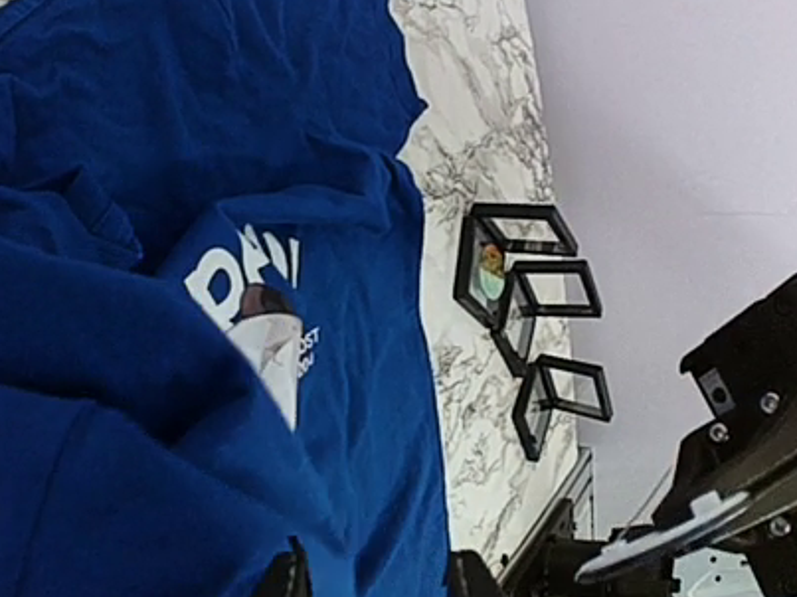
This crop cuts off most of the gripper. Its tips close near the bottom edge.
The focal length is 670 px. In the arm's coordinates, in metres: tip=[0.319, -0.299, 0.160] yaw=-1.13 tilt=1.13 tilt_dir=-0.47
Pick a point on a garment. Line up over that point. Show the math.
Garment: pixel (14, 455)
Going straight down, the gripper lands at: (91, 504)
Offset right in the image ≈ -0.014 m
Offset up in the image ≈ 0.011 m
Image right, in the arm's axes = (cos(yaw), sin(yaw)) = (cos(-1.13), sin(-1.13)) = (0.427, -0.904)
Image up, in the arm's axes = (-sin(yaw), cos(yaw)) = (0.904, 0.427)
Move = offset right × image right + offset up × image up = -0.014 × (0.427, -0.904) + 0.011 × (0.904, 0.427) = (0.004, 0.017) m
Target = tip + move = (0.319, -0.299) + (0.004, 0.017) = (0.323, -0.282) m
Length of the move = √(0.004² + 0.017²) = 0.017 m
Already lined up (within 0.02 m)? 0.017 < 0.02, so yes
